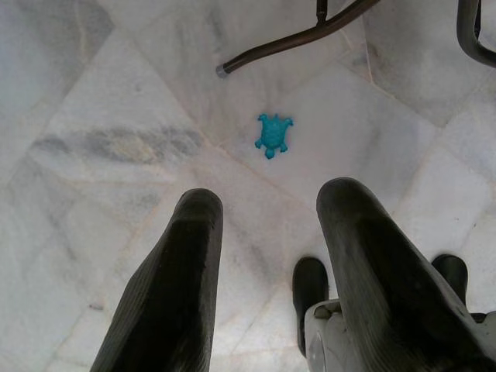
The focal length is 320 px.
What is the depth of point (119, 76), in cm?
69.6
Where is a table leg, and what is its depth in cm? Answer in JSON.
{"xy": [295, 39], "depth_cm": 53.8}
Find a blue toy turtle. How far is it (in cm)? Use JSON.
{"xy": [273, 133], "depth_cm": 65.1}
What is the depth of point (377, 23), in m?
0.659
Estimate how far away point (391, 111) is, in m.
0.649
